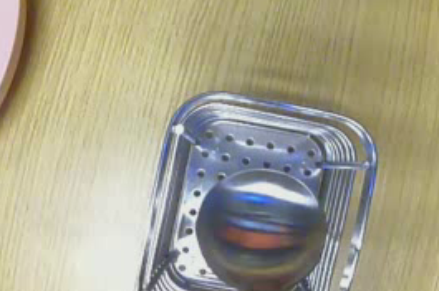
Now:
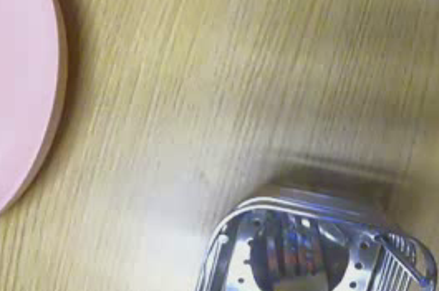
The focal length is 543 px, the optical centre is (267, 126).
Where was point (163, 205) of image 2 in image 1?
[114, 144]
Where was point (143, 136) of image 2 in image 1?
[95, 80]
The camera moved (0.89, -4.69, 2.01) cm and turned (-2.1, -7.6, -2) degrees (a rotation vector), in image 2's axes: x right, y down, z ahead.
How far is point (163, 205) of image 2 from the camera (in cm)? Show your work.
In image 1: (114, 144)
Lens distortion: too large to triangulate
Estimated depth ≈ 26.4 cm
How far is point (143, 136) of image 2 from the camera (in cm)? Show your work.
In image 1: (95, 80)
Lens distortion: too large to triangulate
Estimated depth ≈ 26.6 cm
